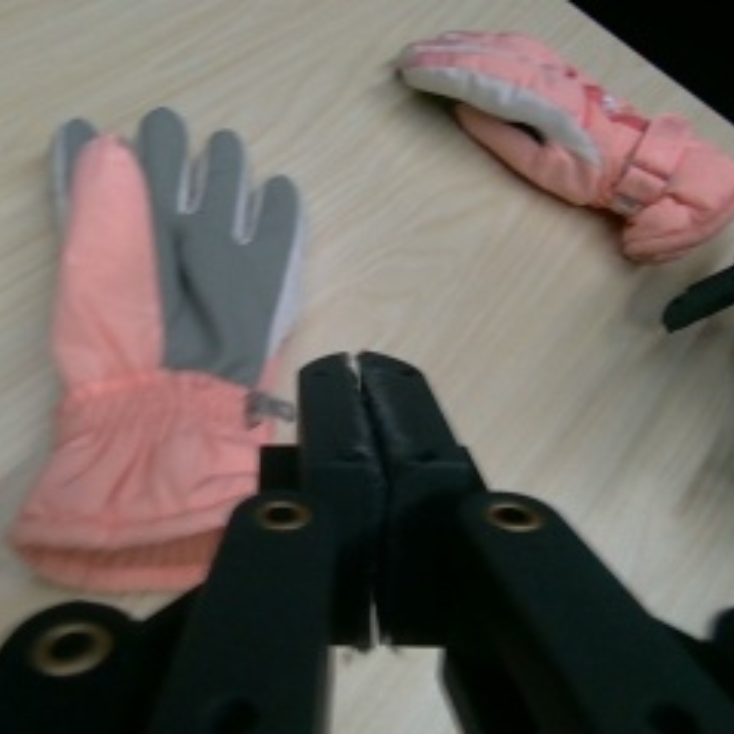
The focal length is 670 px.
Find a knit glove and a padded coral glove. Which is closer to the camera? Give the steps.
Knit glove: pixel (181, 243), depth ≈ 27.3 cm
Padded coral glove: pixel (628, 163), depth ≈ 36.3 cm
Compare the depths: 27.3 < 36.3
Closer to the camera: knit glove
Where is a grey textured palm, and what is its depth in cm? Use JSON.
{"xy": [227, 224], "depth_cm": 29.2}
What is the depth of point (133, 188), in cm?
25.4
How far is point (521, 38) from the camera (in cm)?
40.9
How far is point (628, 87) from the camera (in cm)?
46.8
